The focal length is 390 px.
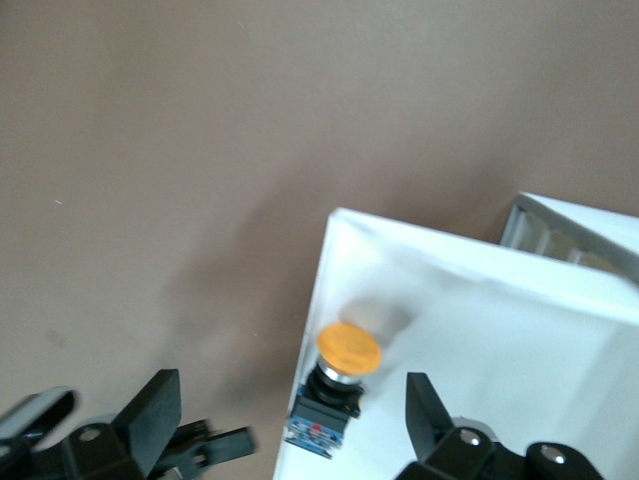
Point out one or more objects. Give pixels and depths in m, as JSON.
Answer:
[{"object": "button", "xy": [335, 386], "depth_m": 0.240}]

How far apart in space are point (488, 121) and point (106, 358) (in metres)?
0.595

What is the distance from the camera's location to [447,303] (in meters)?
0.217

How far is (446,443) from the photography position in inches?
4.03

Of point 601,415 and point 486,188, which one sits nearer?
point 601,415

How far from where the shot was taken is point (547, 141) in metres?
0.380

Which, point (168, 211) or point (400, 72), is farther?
point (168, 211)

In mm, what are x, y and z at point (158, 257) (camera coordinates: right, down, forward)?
(-211, 21, 497)

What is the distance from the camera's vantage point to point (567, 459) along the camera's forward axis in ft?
0.306

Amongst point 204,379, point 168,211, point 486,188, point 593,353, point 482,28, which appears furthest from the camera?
point 204,379

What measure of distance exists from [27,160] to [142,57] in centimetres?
21.2

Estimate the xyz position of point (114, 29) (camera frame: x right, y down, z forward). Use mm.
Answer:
(-226, -231, 416)

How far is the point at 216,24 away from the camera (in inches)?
15.65

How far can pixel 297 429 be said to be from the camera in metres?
0.251

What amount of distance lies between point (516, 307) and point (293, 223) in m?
0.287

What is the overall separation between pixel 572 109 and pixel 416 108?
147 millimetres

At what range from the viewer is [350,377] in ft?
0.774

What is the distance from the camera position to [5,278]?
1.808ft
